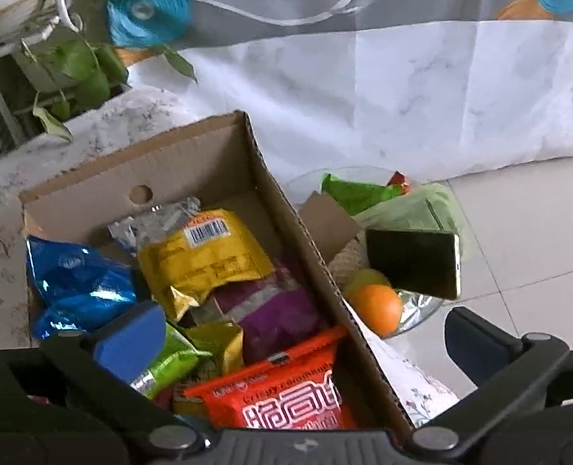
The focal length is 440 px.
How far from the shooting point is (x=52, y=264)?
0.265m

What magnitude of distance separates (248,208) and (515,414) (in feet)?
1.019

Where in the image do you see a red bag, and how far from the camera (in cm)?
(288,394), 21.0 cm

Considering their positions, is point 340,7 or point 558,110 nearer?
point 340,7

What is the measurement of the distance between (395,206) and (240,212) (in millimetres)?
249

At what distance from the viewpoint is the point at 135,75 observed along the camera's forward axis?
0.523 meters

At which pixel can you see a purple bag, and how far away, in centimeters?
(275, 310), 25.9 centimeters

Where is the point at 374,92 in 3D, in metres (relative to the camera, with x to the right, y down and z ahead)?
(0.123, -0.195, 0.592)

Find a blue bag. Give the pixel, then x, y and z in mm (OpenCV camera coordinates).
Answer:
[76, 281], at (-134, 33, 262)

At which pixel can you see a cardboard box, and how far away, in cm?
(198, 150), 32.9 cm

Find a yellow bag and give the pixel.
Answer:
[198,256]

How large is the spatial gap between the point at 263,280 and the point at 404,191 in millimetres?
346

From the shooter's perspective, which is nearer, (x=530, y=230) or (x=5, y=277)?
(x=5, y=277)

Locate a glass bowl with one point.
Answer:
(413, 316)

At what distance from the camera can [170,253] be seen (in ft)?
0.927

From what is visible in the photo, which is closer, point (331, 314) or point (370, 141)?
point (331, 314)

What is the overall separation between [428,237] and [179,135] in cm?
28.9

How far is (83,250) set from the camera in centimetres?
27.8

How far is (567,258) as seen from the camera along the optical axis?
2.033ft

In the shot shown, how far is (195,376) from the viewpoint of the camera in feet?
0.822

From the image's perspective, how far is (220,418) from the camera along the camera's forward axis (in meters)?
0.200

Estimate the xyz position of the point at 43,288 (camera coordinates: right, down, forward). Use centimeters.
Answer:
(-16.2, 3.9, 26.4)

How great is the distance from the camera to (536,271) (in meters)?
0.614
